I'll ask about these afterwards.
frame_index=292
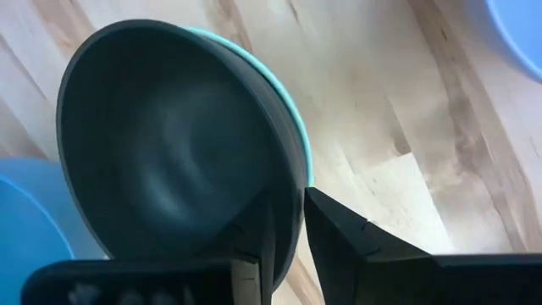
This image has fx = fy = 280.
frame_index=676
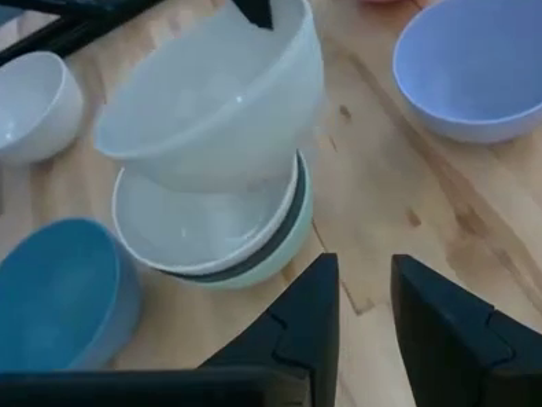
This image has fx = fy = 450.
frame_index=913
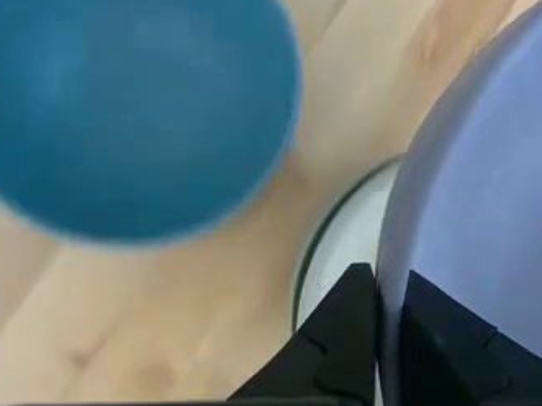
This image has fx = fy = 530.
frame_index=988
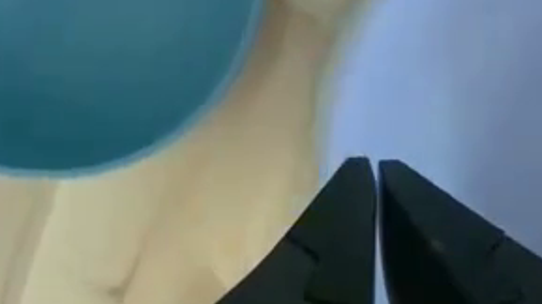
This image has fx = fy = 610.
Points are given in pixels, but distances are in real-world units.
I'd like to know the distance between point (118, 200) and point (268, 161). 7 centimeters
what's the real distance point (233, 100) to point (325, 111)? 4 centimeters
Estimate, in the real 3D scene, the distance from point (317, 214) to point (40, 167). 17 centimeters
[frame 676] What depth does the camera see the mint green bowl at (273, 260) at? 36 centimeters
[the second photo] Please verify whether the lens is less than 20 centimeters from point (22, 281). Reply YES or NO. NO
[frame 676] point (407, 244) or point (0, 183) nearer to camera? point (407, 244)
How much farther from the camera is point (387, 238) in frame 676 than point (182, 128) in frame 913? 9 centimeters
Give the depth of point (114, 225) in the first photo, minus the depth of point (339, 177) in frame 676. -28 centimeters
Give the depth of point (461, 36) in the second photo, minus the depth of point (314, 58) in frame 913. 9 centimeters
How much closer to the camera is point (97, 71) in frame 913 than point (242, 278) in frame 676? 6 centimeters
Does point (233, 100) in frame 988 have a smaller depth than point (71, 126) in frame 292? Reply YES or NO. NO
